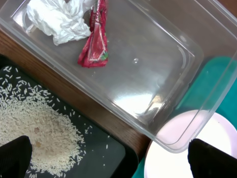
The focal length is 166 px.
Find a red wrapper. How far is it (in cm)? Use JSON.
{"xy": [95, 43], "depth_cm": 25.0}
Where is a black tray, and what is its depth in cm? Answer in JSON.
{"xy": [115, 147], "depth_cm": 27.9}
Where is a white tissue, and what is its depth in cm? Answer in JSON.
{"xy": [57, 20], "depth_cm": 22.0}
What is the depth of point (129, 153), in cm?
27.8
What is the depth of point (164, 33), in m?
0.301
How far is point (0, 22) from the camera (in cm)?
25.7
